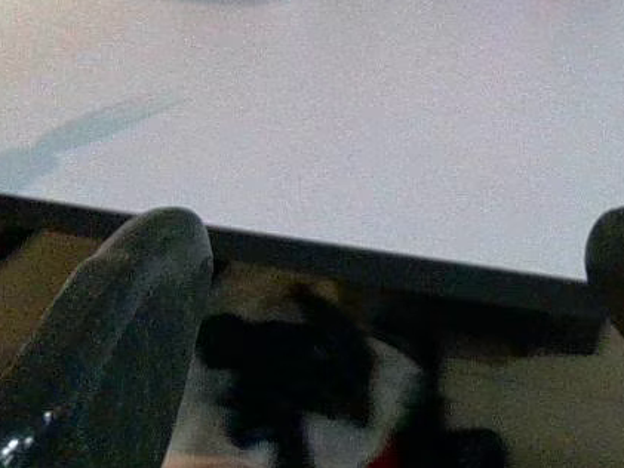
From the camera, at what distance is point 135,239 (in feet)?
0.28

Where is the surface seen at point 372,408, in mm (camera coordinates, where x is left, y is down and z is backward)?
(-69, 191, -668)

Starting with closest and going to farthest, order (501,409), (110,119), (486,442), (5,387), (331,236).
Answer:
(5,387) < (331,236) < (110,119) < (486,442) < (501,409)

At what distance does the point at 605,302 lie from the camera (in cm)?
9.7

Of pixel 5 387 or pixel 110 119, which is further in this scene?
pixel 110 119

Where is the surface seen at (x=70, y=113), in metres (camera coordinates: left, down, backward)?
(0.124, -0.063, -0.312)

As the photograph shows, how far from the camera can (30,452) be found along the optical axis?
0.188 feet

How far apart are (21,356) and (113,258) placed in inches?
0.68

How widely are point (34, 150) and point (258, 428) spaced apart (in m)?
0.42

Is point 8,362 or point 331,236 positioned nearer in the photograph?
point 8,362

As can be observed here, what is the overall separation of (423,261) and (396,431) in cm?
50.9

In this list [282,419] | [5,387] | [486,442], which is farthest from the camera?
[486,442]

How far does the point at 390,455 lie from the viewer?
2.125 ft

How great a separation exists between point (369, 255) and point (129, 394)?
0.15 metres

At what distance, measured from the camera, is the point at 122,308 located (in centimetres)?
7.1

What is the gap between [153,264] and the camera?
0.08m

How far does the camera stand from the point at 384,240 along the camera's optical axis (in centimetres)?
21.4

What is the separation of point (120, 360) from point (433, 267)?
0.498 feet

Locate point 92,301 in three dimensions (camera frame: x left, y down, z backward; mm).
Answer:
(25, 8, -71)

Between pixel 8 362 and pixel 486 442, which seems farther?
pixel 486 442

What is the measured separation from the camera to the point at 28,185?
25.8 centimetres

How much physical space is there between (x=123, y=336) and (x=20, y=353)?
1.0 cm

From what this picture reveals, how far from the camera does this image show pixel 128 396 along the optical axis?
71mm
